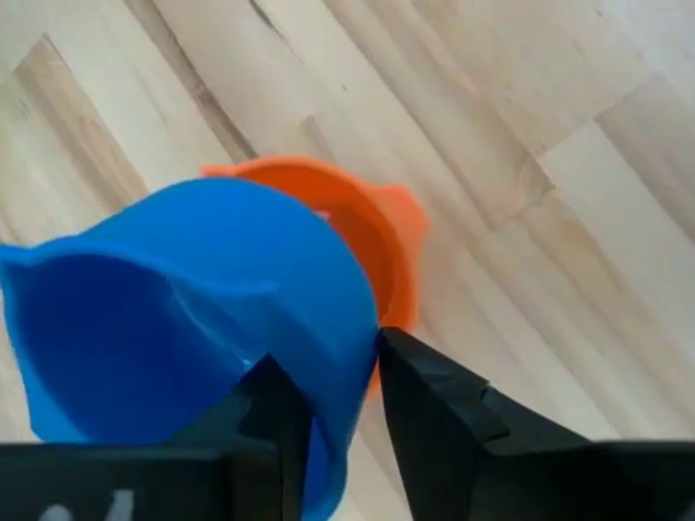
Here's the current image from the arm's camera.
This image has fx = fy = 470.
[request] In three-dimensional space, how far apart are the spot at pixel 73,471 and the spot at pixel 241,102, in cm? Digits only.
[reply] 18.8
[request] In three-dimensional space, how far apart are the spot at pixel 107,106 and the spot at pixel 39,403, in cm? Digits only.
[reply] 16.6
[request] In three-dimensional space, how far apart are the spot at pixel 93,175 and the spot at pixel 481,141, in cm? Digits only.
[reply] 18.0
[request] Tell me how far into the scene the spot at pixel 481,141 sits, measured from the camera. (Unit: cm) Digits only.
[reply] 17.7
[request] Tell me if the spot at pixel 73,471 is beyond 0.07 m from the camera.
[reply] Nope.
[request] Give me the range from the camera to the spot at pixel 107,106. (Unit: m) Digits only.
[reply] 0.216
